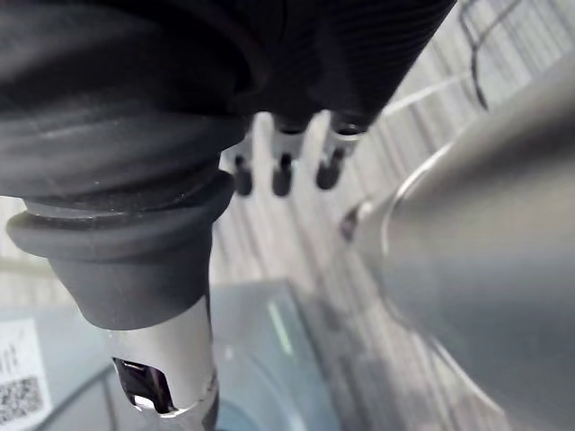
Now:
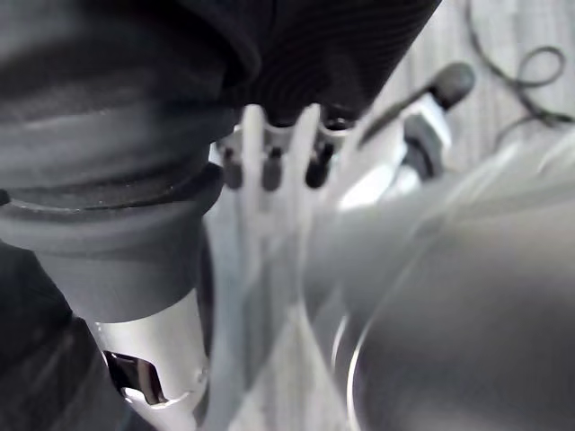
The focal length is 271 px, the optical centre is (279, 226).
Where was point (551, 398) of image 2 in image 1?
out of view
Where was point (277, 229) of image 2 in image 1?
[367, 348]
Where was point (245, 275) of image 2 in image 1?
[348, 404]
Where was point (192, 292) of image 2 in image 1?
on the gripper
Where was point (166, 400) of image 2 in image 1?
on the gripper
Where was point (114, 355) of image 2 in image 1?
on the gripper
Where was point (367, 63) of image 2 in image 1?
on the gripper
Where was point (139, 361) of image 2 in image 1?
on the gripper
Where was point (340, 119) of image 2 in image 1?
on the gripper
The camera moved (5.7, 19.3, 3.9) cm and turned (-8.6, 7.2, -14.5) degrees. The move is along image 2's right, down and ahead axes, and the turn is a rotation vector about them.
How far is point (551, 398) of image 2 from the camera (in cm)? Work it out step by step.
Match in image 1: out of view, so can't triangulate
Depth by eye ≈ 6.3 cm
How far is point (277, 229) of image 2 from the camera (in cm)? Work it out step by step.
Match in image 1: (367, 348)
Lens distortion: small
Corrected for the turn = (367, 348) rotated by (8.6, -7.2, 14.5) degrees = (302, 312)
Disparity in y = 312 − 229 = 83 px
Pixels from centre = 312 − 226 = 86 px
Depth = (focal length × move down − pixels from centre × move ahead) ÷ disparity = (271 × 19.3 − 86 × 3.9) ÷ 83 = (5230.3 − 335.4) ÷ 83 = 4894.9 ÷ 83 = 59.0 cm
